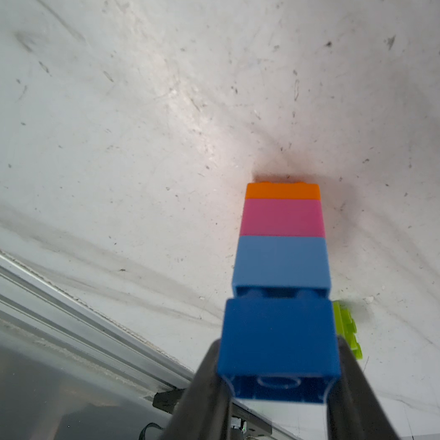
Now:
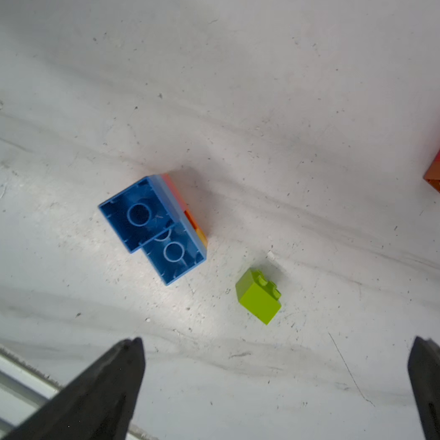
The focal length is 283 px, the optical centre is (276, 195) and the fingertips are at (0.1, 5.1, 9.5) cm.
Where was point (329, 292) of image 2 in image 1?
[399, 339]
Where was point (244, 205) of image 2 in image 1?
[383, 251]
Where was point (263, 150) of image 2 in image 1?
out of view
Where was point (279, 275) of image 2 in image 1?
[363, 313]
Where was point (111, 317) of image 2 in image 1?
[160, 283]
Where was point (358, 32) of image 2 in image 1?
out of view
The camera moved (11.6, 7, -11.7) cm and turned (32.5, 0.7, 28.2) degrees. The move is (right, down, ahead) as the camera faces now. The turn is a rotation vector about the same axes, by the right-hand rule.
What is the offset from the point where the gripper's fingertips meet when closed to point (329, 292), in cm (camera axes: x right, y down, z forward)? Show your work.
Match in image 1: (399, 339)
Lens distortion: small
Corrected for the turn = (399, 339) rotated by (-32.5, -0.7, -28.2) degrees = (597, 499)
Parallax in x = 597 - 329 = 268 px
Pixels from centre = 597 - 276 = 321 px
Depth = (focal length * move right - pixels from centre * move ahead) / parallax = (283 * 11.6 - 321 * (-11.7)) / 268 = (3282.8 - (-3755.7)) / 268 = 7038.5 / 268 = 26.3 cm
Right of the camera ~ 4.9 cm
Down from the camera ~ 8.4 cm
Offset = (right, down, depth) - fingertips = (4.9, 8.4, 26.3) - (0.1, 5.1, 9.5) = (4.8, 3.3, 16.8) cm
Between the fingers? no
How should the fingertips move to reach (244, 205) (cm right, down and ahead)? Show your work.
Match in image 1: (383, 251)
Lens distortion: small
Corrected for the turn = (383, 251) rotated by (-32.5, -0.7, -28.2) degrees = (469, 370)
Parallax in x = 469 - 244 = 225 px
Pixels from centre = 469 - 276 = 193 px
Depth = (focal length * move right - pixels from centre * move ahead) / parallax = (283 * 11.6 - 193 * (-11.7)) / 225 = (3282.8 - (-2258.1)) / 225 = 5540.9 / 225 = 24.6 cm
Right of the camera = (x - centre x) * depth / focal length = (244 - 276) * 24.6 / 283 = -2.8 cm
Down from the camera = (y - centre y) * depth / focal length = (205 - 195) * 24.6 / 283 = 0.9 cm
Offset = (right, down, depth) - fingertips = (-2.8, 0.9, 24.6) - (0.1, 5.1, 9.5) = (-2.9, -4.2, 15.1) cm
Between the fingers? no
